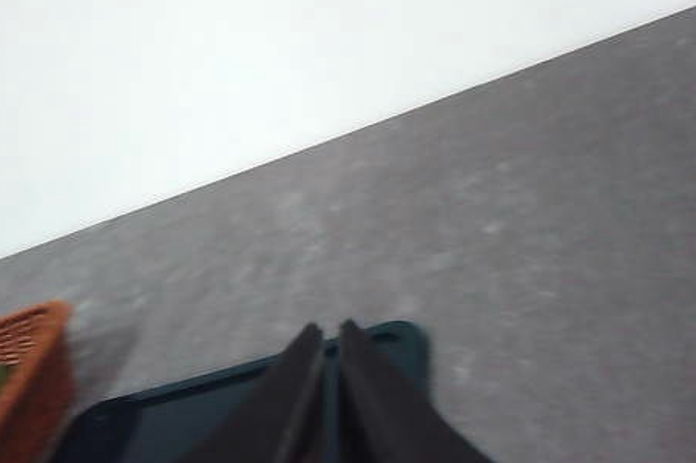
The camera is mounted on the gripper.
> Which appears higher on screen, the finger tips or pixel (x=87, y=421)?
The finger tips.
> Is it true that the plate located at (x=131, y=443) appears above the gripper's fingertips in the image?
No.
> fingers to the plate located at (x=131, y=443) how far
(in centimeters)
Approx. 37.7 cm.
